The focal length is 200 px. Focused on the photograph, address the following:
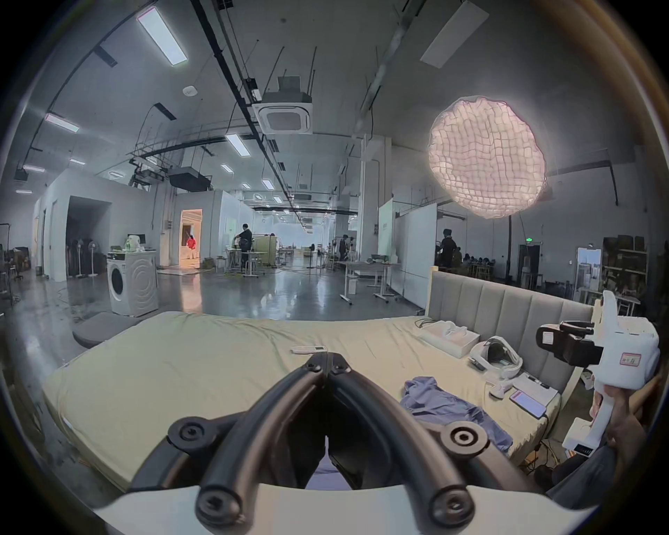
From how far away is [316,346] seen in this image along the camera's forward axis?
90.3cm

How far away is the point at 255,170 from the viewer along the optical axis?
6871 millimetres

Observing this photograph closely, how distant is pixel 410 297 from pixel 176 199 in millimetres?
8613

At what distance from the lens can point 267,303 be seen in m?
3.28

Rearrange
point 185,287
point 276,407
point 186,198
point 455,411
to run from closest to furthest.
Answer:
point 276,407, point 455,411, point 185,287, point 186,198

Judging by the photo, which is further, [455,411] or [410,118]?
[410,118]

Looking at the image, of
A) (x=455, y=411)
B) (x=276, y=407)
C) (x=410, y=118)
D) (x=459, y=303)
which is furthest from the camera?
(x=410, y=118)

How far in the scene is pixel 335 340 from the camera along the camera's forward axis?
99.0 centimetres

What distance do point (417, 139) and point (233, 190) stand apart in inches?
282.69

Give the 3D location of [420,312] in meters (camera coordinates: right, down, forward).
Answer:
(1.357, 0.710, 2.919)

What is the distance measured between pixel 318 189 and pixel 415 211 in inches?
212.54

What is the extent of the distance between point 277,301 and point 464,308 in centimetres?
302.1

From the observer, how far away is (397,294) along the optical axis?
4.42 m

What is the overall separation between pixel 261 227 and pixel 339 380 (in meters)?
7.74

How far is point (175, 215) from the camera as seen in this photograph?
229.26 inches

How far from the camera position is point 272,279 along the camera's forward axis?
5411 millimetres

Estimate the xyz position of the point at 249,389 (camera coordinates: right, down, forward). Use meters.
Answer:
(-0.281, 0.400, 0.538)

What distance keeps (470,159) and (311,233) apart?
6.67m

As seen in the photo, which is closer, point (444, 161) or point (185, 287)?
point (444, 161)

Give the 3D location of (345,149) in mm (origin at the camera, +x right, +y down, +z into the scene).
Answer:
(410, -4547, 6677)

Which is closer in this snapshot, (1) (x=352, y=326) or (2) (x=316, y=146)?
(1) (x=352, y=326)

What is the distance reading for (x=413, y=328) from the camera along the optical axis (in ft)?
3.78

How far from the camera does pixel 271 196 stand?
7.43 meters
